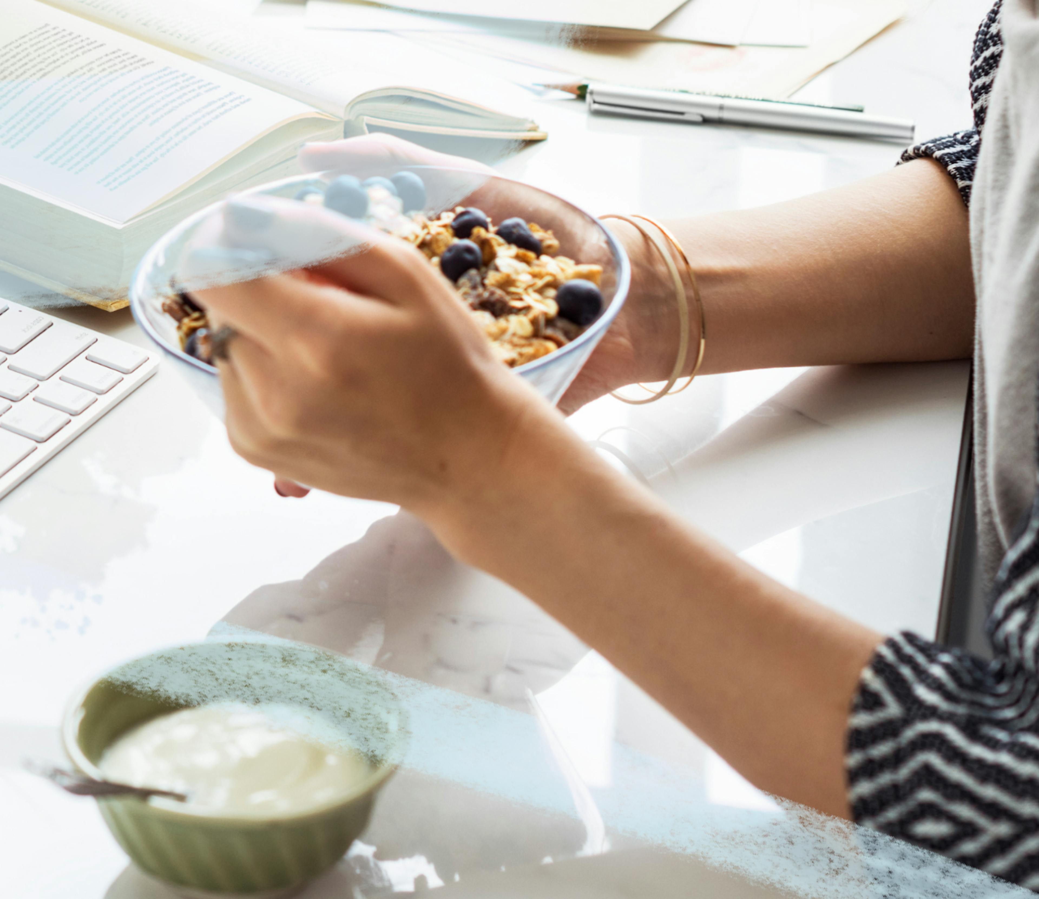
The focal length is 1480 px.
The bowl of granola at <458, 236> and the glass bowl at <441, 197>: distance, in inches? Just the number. 0.5
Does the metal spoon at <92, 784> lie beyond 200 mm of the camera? Yep.
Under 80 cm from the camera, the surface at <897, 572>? Yep.
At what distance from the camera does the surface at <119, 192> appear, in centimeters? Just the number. 46.8
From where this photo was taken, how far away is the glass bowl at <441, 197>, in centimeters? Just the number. 46.8
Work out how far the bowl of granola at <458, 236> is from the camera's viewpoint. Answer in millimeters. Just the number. 468
